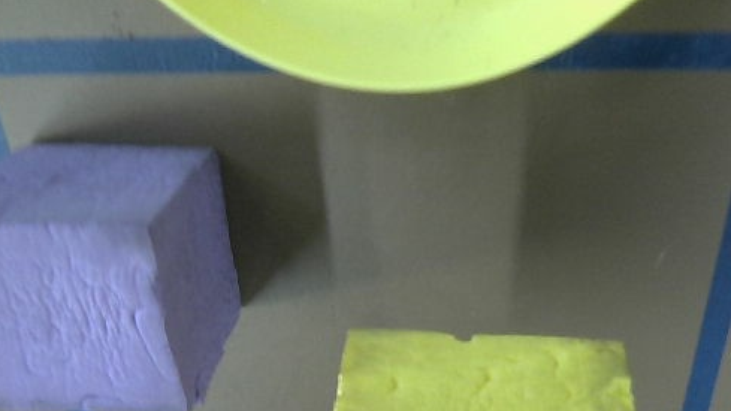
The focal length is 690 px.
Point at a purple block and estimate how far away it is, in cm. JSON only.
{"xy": [90, 283], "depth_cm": 17.3}
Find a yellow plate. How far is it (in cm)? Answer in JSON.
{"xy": [353, 17], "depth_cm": 18.5}
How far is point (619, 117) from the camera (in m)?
0.21
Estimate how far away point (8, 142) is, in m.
0.22
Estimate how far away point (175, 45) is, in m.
0.20
